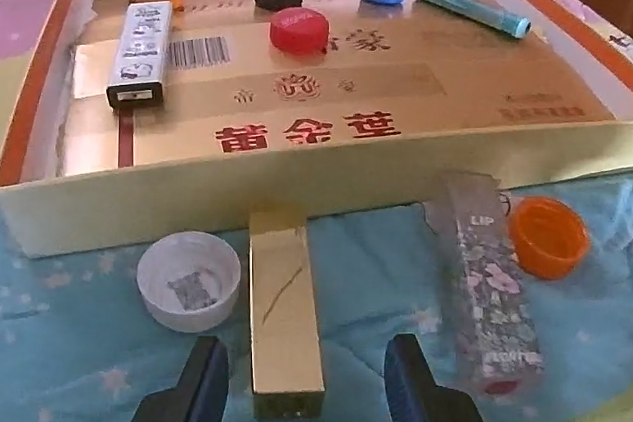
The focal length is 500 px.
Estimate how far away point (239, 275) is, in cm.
14.0
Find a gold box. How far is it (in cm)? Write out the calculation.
Position in the image: (285, 303)
Endpoints: (250, 316), (315, 309)
Size in pixels = sqrt((315 - 250)^2 + (316 - 309)^2) = 65 px
Physical size: about 1.8 cm
Depth = focal length * physical size / size in pixels = 500 * 1.8 / 65 = 13.8 cm
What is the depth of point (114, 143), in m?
0.191
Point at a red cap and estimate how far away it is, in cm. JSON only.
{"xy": [299, 30], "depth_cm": 23.4}
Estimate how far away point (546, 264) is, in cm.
15.7
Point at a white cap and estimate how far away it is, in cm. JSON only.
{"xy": [190, 282], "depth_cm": 14.0}
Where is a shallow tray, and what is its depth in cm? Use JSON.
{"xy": [234, 188], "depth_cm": 15.2}
